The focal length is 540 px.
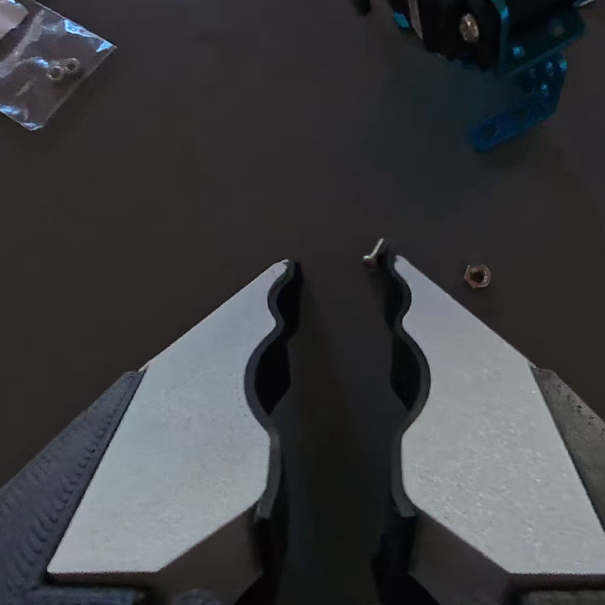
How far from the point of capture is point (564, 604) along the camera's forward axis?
58mm

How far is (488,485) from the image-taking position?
0.235ft

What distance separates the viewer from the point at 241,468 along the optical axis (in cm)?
7.7

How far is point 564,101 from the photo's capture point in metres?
0.162

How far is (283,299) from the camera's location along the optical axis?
0.400 feet

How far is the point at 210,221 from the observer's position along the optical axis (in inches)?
6.50

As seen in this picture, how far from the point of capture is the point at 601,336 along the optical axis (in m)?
0.141

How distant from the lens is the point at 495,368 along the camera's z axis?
9.2cm
